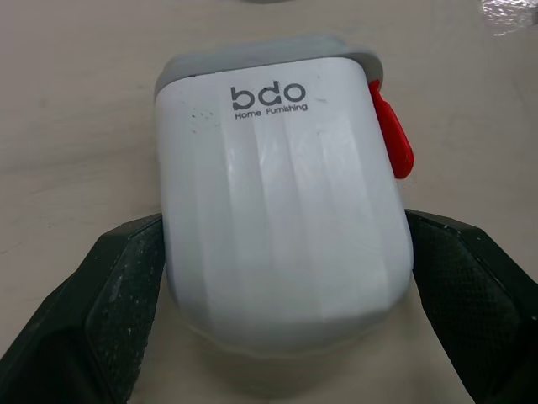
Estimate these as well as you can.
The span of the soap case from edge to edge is 0.06 m.
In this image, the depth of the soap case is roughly 0.08 m.
